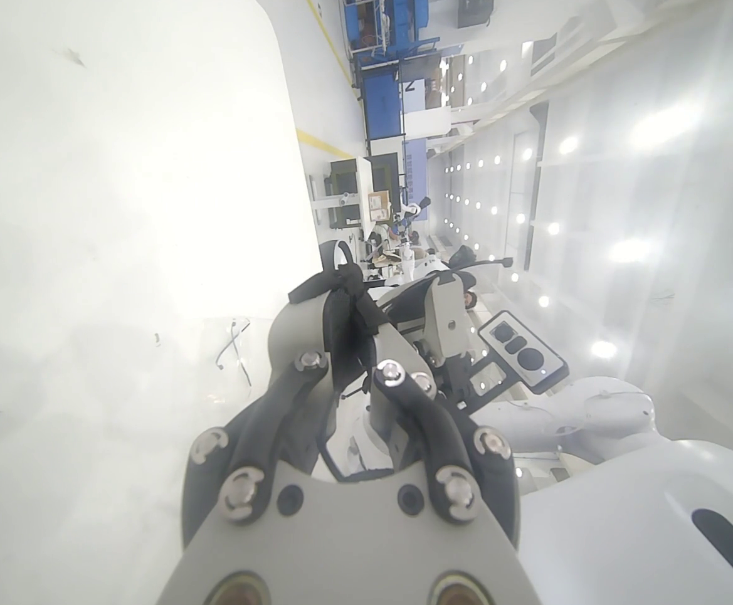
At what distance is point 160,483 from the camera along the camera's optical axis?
0.232 metres

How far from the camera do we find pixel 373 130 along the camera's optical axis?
15.951 feet

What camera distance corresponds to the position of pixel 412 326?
0.172 metres

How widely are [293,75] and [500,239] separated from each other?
204.48 inches

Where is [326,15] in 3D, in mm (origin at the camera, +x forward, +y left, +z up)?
(3360, 486, 3490)

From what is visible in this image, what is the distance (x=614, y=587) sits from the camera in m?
0.267

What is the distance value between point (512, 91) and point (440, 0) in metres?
1.979

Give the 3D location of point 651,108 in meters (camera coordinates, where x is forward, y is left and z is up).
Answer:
(3.473, -3.428, 2.347)

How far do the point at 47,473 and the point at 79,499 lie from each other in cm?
3.0

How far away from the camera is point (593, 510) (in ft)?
1.050

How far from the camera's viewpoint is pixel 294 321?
11.6 cm

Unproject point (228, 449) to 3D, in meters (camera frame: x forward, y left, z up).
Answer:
(0.074, 0.037, -0.039)

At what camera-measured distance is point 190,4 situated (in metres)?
0.315

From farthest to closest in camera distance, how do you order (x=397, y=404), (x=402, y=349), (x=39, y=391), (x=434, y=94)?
(x=434, y=94) > (x=39, y=391) > (x=402, y=349) > (x=397, y=404)

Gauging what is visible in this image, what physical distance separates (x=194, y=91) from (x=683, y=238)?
15.523ft

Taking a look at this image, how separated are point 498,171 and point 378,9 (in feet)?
12.108

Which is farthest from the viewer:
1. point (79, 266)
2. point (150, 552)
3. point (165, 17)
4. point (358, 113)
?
point (358, 113)

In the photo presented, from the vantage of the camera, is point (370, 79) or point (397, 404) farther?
point (370, 79)

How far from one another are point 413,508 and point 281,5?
10.801ft

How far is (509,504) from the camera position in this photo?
0.065 meters

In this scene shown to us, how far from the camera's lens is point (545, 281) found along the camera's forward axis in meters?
5.018

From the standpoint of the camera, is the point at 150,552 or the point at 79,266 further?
the point at 150,552

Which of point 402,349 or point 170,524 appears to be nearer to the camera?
point 402,349
